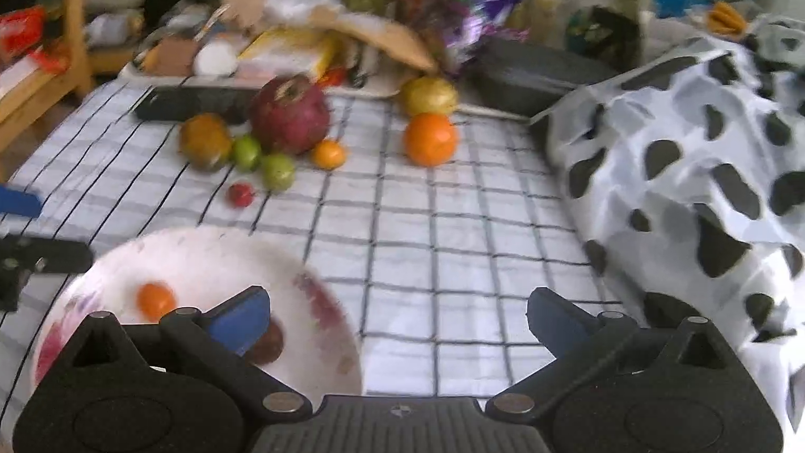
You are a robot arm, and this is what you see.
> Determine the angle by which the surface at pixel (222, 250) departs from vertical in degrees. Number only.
44
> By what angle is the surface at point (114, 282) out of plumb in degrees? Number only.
43
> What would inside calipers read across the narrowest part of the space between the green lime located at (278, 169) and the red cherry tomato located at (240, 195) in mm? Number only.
14
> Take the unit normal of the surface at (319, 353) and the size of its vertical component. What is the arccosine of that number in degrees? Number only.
33
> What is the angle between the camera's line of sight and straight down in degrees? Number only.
45
